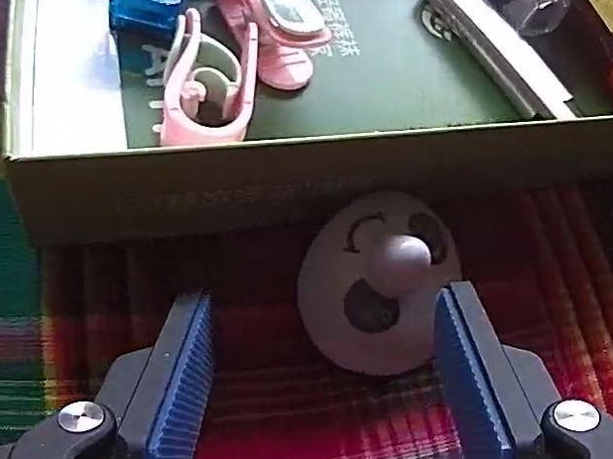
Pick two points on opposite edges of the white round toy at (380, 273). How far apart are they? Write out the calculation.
True size: about 4.3 cm
Edges: (346, 369), (408, 195)
Size in the image = sqrt((408 - 346)^2 + (369 - 195)^2) = 185 px
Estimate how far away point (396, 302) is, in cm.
12.9
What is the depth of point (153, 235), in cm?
13.6
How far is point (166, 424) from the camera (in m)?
0.08
